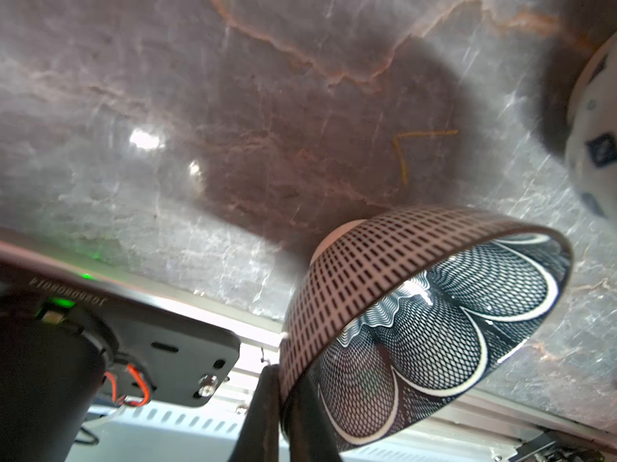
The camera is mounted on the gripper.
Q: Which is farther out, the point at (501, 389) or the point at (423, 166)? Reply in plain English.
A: Of the point at (501, 389) and the point at (423, 166), the one with the larger depth is the point at (501, 389).
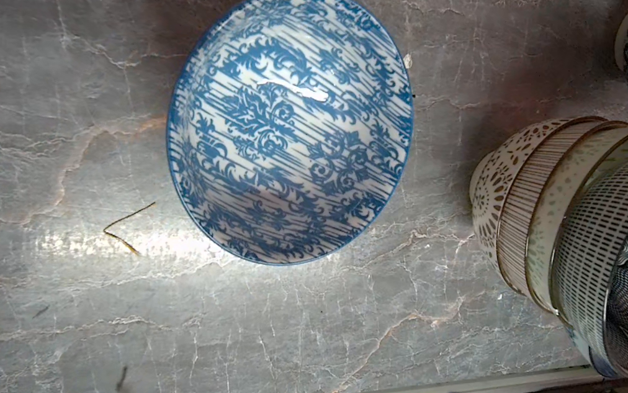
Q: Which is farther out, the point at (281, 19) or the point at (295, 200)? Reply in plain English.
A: Of the point at (281, 19) and the point at (295, 200), the one with the larger depth is the point at (295, 200).
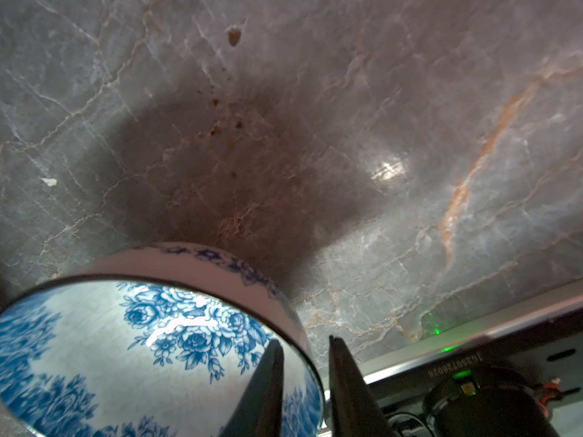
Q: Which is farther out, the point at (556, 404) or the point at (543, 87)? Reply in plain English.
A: Of the point at (556, 404) and the point at (543, 87), the one with the larger depth is the point at (556, 404).
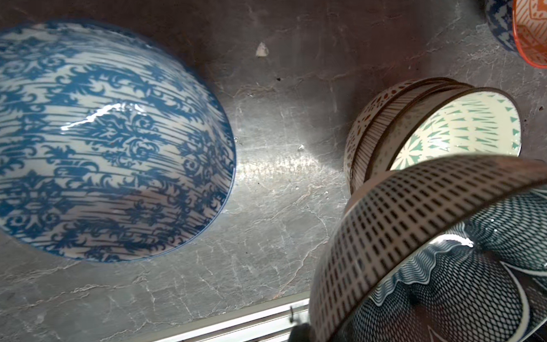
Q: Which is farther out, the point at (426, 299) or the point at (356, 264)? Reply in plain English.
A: Of the point at (426, 299) and the point at (356, 264), the one with the larger depth is the point at (426, 299).
